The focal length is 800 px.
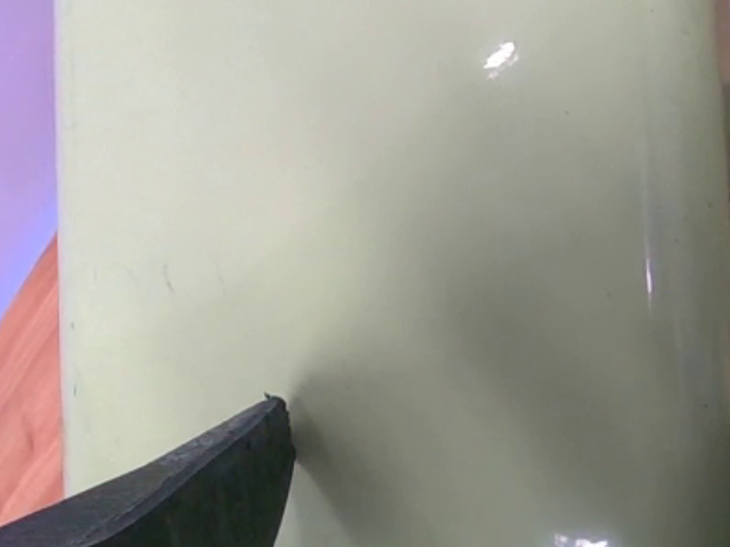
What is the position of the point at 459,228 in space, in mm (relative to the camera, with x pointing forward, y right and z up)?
(140, 17, 8)

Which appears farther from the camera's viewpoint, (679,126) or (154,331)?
(154,331)

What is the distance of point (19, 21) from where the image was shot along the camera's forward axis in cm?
46.1

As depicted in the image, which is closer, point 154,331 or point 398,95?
point 398,95

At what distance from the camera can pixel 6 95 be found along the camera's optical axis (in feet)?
1.610

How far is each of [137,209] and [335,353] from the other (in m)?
0.056

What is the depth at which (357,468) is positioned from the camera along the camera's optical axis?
0.475 ft

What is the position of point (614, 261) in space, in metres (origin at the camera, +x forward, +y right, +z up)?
(0.125, 0.040, 0.002)

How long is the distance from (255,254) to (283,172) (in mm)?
16

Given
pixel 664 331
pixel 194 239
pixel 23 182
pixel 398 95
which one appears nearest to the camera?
pixel 664 331

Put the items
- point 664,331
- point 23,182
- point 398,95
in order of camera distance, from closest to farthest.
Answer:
point 664,331
point 398,95
point 23,182

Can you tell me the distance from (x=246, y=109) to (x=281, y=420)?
0.202 feet

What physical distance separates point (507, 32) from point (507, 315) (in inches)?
1.90

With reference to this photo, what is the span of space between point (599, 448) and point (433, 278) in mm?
42

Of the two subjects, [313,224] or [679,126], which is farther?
[313,224]

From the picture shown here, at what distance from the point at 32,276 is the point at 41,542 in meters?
0.533

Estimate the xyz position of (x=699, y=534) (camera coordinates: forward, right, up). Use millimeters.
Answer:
(116, 52, -41)

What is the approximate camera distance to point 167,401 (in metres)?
0.169

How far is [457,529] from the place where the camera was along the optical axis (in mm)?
135

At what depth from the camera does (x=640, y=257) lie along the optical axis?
0.403 ft

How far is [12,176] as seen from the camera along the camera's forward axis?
535 millimetres

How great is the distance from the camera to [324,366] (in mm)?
151

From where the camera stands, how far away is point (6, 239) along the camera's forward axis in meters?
0.570
